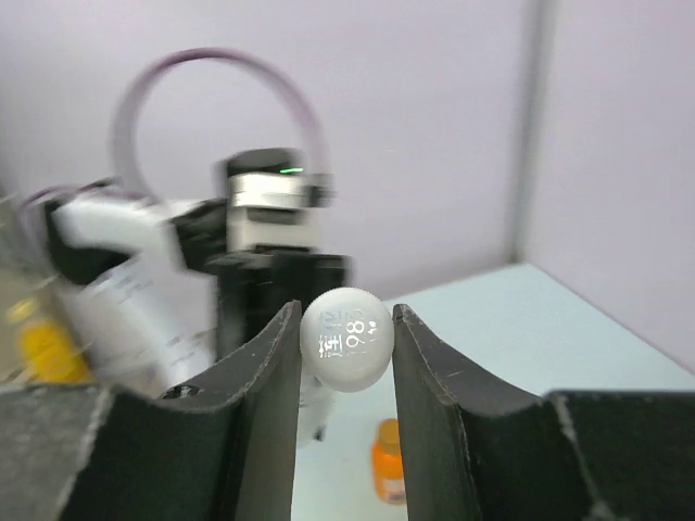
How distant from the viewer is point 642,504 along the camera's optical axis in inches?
1.14

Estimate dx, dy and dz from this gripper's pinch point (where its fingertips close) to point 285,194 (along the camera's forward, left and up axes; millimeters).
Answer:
(139, 44, 63)

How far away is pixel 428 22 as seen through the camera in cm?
79.5

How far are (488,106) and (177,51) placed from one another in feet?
2.042

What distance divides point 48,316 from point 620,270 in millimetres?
1107

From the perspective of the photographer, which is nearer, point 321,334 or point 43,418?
point 43,418

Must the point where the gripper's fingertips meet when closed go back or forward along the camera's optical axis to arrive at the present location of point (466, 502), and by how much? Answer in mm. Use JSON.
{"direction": "back", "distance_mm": 88}

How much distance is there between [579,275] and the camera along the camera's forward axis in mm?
925

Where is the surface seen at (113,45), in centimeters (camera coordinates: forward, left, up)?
(66.0, 37.6, 34.4)

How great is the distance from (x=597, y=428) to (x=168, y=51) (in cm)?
81.3

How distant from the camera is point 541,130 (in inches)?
36.73

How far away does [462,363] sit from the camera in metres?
0.091

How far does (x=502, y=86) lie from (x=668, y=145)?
13.80 inches

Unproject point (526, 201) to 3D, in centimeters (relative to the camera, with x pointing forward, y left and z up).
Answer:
(102.9, -42.2, 15.1)

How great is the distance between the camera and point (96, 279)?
547 mm

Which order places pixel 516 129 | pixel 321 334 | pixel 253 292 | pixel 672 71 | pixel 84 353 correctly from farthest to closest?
pixel 516 129
pixel 84 353
pixel 672 71
pixel 253 292
pixel 321 334

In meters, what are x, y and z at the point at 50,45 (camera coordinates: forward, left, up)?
(0.637, 0.458, 0.331)

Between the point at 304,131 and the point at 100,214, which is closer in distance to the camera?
the point at 100,214

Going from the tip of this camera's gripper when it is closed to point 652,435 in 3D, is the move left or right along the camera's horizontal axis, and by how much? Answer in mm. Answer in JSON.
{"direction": "right", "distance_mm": 24}

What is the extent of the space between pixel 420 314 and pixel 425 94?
460mm

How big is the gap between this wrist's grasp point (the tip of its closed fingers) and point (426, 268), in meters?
0.929

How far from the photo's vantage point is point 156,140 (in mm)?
742

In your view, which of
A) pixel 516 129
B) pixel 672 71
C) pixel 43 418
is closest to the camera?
pixel 43 418

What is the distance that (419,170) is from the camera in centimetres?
93.2

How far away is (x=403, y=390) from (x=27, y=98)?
0.810m

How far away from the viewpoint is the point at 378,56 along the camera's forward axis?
0.795 m
